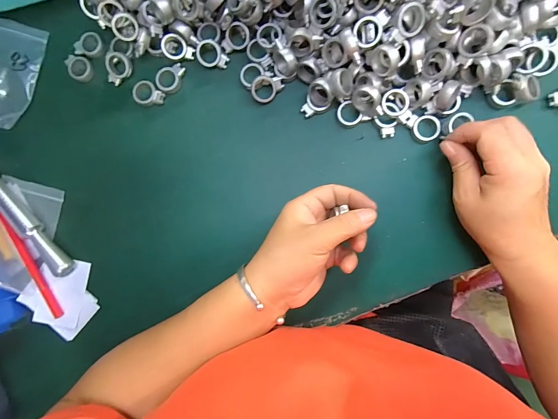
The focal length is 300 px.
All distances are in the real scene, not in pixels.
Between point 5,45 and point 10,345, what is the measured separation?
35.5 cm

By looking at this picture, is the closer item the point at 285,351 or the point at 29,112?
the point at 285,351

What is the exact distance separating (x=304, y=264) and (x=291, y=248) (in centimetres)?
1.6

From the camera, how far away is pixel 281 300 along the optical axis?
235mm

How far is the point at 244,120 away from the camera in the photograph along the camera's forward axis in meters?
0.326

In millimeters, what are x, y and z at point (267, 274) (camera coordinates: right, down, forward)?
(-9, 49, 223)

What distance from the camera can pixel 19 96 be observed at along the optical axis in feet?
1.118

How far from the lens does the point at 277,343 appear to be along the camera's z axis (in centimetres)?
23.8

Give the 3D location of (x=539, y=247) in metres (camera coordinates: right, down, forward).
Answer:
(0.209, 0.030, 0.237)

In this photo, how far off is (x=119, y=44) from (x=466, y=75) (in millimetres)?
368

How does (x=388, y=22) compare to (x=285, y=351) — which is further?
(x=388, y=22)

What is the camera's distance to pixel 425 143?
29.7 cm

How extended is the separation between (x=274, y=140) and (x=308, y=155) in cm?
4.1

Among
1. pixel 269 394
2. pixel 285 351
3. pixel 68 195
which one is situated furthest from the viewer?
pixel 68 195

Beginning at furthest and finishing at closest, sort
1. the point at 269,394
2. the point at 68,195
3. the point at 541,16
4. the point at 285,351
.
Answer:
the point at 68,195
the point at 541,16
the point at 285,351
the point at 269,394

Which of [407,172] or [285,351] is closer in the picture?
[285,351]

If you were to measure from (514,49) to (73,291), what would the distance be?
20.20 inches

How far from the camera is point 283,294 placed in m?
0.230

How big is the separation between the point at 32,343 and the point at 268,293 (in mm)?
361

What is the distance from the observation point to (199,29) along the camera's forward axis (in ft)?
1.044

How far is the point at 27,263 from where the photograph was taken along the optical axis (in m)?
0.335

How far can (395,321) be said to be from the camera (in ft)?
1.155

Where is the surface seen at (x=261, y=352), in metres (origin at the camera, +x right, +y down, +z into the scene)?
(-0.014, 0.109, 0.225)
